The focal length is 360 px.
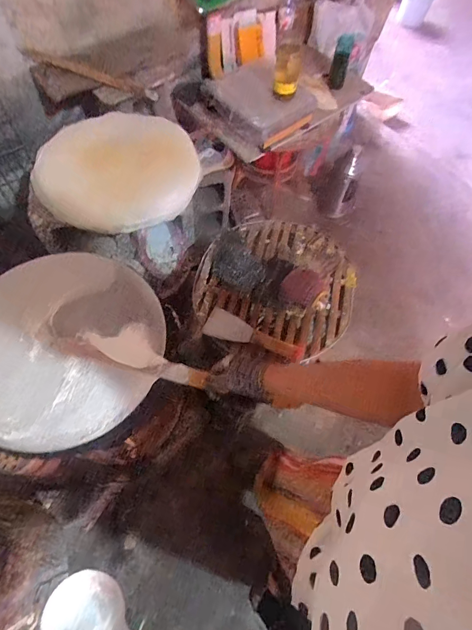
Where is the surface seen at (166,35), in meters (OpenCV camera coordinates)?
(-0.267, -1.081, 1.388)

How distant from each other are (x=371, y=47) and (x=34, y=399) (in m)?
2.110

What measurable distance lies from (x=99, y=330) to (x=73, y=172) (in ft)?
1.317

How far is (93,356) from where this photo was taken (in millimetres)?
644

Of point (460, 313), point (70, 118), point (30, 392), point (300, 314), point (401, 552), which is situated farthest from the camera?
point (460, 313)

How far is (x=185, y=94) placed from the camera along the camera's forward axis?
1.354m

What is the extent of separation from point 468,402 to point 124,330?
0.572 m

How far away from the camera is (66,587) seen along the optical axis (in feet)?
1.518

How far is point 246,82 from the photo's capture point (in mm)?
1253

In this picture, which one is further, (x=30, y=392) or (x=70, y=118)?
(x=70, y=118)

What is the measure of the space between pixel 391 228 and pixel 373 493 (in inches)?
73.15

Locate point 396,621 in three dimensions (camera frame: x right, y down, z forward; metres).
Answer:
(0.104, 0.199, 0.232)

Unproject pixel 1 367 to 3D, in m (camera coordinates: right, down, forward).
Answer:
(-0.415, 0.092, 0.635)

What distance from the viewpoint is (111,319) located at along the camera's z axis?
0.690 meters

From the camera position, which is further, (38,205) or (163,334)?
(38,205)

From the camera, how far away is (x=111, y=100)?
1100 mm

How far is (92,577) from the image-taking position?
0.477 metres

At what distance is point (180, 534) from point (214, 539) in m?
0.128

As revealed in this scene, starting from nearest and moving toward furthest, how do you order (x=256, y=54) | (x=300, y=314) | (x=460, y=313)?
1. (x=300, y=314)
2. (x=256, y=54)
3. (x=460, y=313)

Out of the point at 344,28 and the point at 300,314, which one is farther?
the point at 344,28

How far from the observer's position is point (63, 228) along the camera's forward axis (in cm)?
87.8

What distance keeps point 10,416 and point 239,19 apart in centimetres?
149.3

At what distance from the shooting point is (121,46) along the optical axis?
3.738 feet
